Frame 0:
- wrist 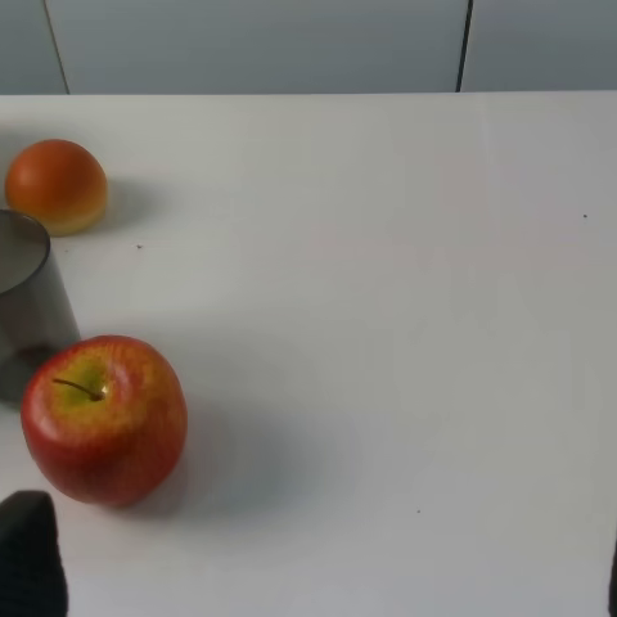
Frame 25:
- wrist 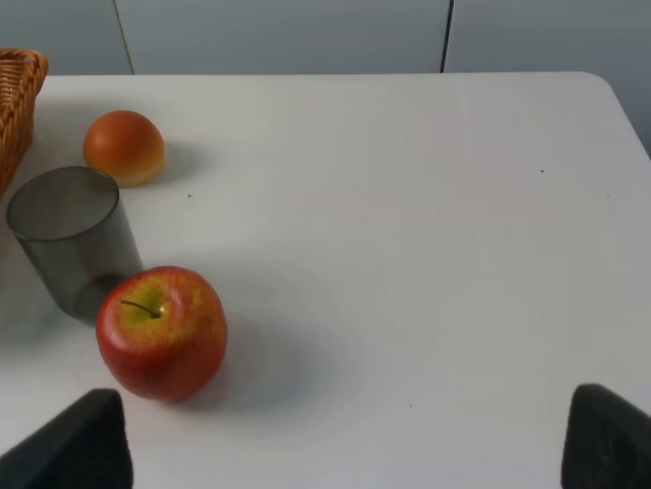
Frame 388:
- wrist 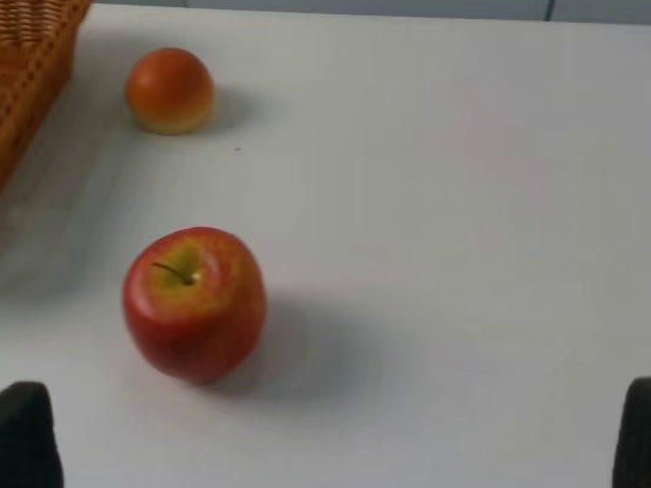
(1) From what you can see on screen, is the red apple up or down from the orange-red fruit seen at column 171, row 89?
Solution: Down
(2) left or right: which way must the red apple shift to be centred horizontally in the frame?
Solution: Right
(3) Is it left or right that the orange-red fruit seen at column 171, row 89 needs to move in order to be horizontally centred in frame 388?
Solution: Right
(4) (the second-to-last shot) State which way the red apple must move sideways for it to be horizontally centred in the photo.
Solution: Right
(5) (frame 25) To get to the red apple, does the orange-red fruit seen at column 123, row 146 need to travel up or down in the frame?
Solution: Down
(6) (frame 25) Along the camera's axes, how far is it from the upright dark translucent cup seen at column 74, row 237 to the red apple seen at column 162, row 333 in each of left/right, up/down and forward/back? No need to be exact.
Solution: Right 6 cm / down 6 cm / back 1 cm
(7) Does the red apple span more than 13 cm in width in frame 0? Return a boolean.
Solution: False
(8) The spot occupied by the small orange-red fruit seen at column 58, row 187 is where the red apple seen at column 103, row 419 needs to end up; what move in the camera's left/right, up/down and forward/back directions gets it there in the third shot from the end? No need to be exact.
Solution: Left 7 cm / up 13 cm / forward 16 cm
